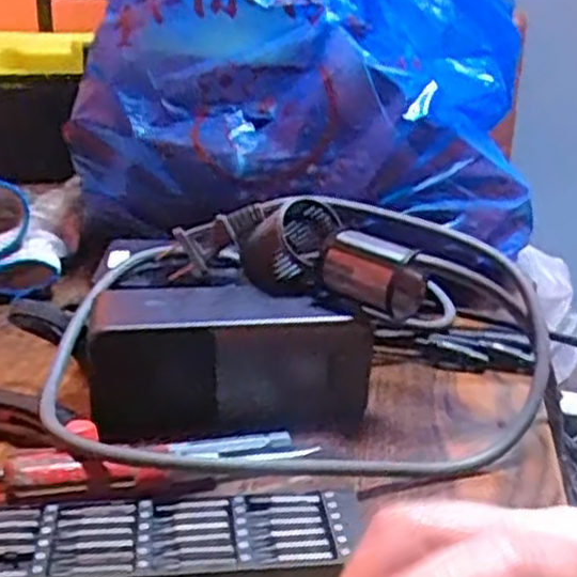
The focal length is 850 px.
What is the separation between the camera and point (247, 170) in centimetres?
49.8

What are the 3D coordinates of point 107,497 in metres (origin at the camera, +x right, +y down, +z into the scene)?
(-0.070, 0.080, 0.323)

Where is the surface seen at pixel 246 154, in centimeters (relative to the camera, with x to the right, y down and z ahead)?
(-2.5, -7.8, 49.7)

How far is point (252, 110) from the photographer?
0.510 metres

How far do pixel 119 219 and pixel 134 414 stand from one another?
209mm

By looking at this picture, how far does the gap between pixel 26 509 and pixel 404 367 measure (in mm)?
219

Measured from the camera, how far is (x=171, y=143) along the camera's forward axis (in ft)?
1.691

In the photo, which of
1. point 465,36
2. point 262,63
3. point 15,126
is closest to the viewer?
point 262,63

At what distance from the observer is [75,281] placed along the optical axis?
53.3 cm

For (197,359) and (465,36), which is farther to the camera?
(465,36)

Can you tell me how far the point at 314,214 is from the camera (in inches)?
16.46

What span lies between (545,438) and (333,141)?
0.660ft

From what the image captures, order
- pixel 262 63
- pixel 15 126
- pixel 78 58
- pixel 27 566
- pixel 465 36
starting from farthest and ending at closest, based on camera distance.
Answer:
pixel 15 126, pixel 78 58, pixel 465 36, pixel 262 63, pixel 27 566

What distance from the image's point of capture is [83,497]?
1.054 feet

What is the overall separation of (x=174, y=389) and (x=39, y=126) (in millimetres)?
525

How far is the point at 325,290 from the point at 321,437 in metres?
0.070

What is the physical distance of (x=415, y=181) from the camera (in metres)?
0.495

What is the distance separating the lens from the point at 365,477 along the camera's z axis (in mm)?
353

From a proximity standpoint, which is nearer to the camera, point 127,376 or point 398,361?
point 127,376

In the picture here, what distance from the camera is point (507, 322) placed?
0.515 meters

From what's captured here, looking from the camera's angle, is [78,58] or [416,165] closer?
[416,165]

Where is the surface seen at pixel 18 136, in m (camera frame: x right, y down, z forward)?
(-0.268, -0.151, 0.847)
